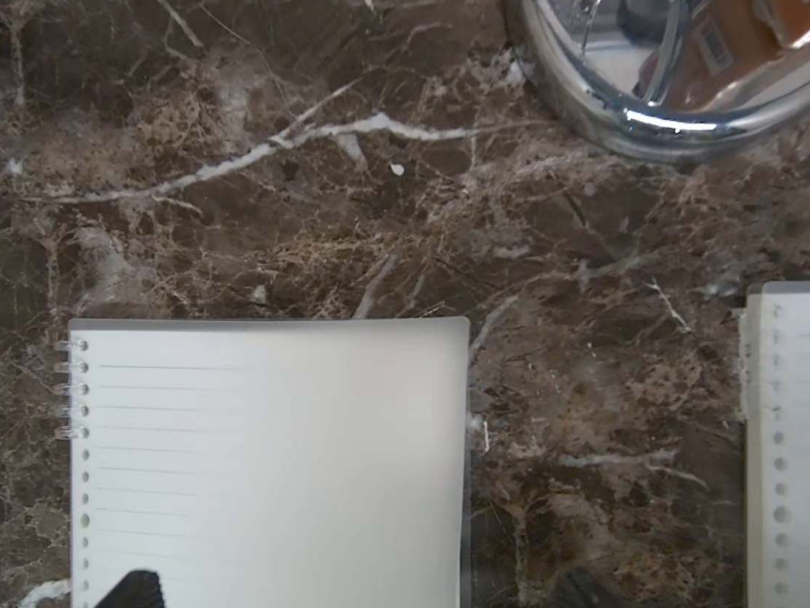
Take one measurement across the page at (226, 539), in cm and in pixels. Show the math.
Actual span: about 18.1 cm
Edge pixels: (74, 539), (459, 539)
Span in pixels = 459 - 74 = 385 px
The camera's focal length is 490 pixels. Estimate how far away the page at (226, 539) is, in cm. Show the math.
Distance from the camera = focal length * actual span / span in pixels = 490 * 18.1 / 385 = 23.0 cm
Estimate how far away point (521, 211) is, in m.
0.217
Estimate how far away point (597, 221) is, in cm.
21.3
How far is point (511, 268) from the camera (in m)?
0.217
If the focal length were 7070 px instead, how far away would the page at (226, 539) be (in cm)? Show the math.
Distance from the camera = focal length * actual span / span in pixels = 7070 * 18.1 / 385 = 332.4 cm
